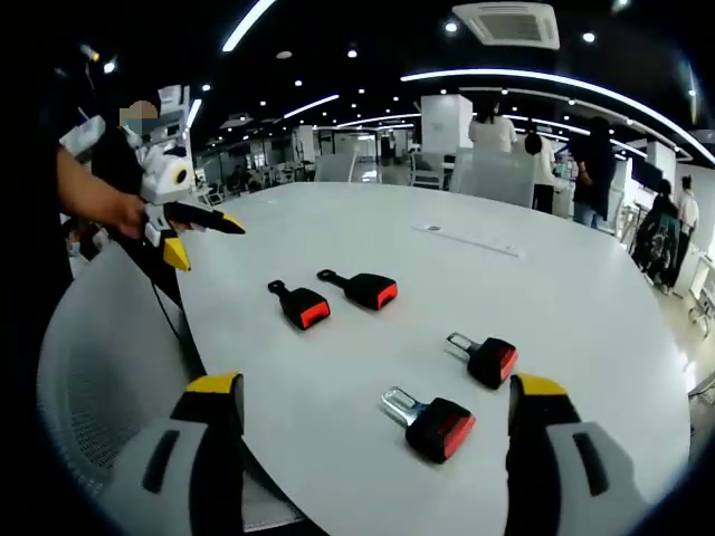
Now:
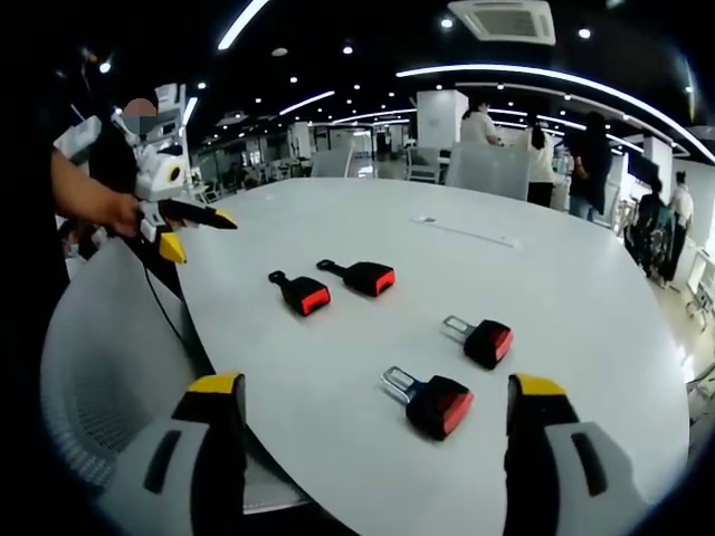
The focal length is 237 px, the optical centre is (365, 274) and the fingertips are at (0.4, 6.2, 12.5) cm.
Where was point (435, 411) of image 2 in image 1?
[436, 434]
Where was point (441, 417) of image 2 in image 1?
[442, 441]
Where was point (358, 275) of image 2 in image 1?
[359, 287]
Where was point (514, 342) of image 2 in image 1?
[518, 360]
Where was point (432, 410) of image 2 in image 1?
[433, 433]
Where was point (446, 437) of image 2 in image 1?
[446, 460]
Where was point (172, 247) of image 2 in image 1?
[176, 253]
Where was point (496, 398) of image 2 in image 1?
[499, 419]
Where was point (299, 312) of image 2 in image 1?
[298, 325]
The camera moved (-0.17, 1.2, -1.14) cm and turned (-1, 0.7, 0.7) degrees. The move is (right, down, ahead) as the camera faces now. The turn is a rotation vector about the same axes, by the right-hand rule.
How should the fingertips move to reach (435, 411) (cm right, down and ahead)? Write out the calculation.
Same point in image 1: (436, 434)
Lens distortion: too large to triangulate
Depth ≈ 16.5 cm
Right of the camera ≈ 5.8 cm
Down from the camera ≈ 11.3 cm
Offset = (right, down, depth) - fingertips = (5.8, 11.3, 16.5) - (0.4, 6.2, 12.5) = (5.4, 5.1, 4.0) cm
Between the fingers? no
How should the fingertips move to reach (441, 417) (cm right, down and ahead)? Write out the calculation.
Same point in image 1: (442, 441)
Lens distortion: too large to triangulate
Depth ≈ 15.9 cm
Right of the camera ≈ 6.2 cm
Down from the camera ≈ 11.6 cm
Offset = (right, down, depth) - fingertips = (6.2, 11.6, 15.9) - (0.4, 6.2, 12.5) = (5.8, 5.4, 3.4) cm
Between the fingers? no
